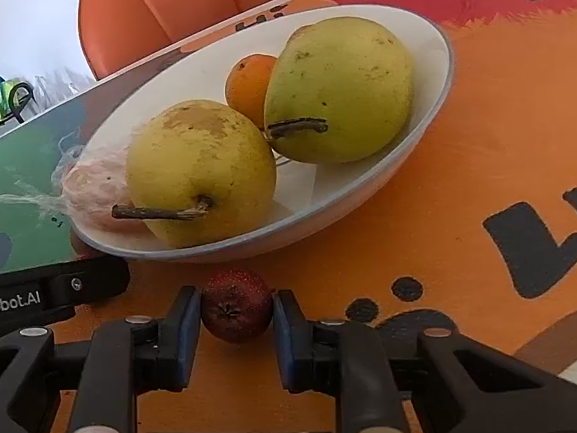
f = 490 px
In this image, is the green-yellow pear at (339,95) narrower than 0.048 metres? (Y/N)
N
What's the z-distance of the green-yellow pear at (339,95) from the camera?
The depth at the green-yellow pear at (339,95) is 0.179 metres.
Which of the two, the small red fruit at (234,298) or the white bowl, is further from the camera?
Of the small red fruit at (234,298) and the white bowl, the camera is farther from the white bowl.
